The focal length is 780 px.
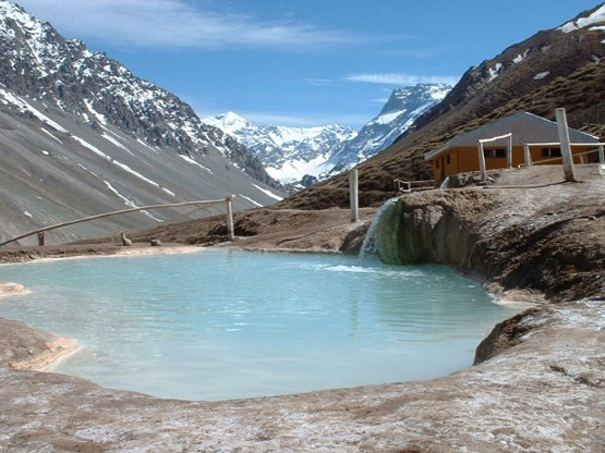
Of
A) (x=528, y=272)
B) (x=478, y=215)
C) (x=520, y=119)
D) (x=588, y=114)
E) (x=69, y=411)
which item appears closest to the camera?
(x=69, y=411)

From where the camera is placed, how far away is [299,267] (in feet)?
71.2

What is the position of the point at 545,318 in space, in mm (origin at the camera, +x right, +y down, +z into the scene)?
(2412, 914, 7812)

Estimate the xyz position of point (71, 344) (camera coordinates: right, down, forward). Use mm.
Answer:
(-2999, 1535, 10102)

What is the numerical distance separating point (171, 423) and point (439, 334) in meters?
6.16

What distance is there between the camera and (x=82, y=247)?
29.0 metres

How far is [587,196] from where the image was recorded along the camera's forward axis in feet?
52.1

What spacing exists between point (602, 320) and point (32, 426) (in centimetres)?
512

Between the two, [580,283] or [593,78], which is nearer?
[580,283]

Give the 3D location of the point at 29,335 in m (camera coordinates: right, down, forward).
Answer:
(-3.34, 1.34, 9.52)

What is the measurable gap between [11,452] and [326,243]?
22649 millimetres

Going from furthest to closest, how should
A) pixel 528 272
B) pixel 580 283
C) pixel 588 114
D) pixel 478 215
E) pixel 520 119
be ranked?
pixel 588 114 > pixel 520 119 > pixel 478 215 > pixel 528 272 > pixel 580 283

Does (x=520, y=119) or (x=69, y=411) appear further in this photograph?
(x=520, y=119)

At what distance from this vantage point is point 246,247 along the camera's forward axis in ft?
95.6

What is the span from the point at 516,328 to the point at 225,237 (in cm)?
2760

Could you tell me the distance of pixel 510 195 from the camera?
18407 mm

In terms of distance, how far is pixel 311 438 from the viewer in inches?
178

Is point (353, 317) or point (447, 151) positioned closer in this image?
point (353, 317)

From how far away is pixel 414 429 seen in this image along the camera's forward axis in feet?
15.0

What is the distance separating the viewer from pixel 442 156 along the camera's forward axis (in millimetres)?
40424

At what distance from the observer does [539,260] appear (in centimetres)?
1352

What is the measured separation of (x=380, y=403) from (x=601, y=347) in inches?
86.1

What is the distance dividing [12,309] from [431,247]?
35.6 feet
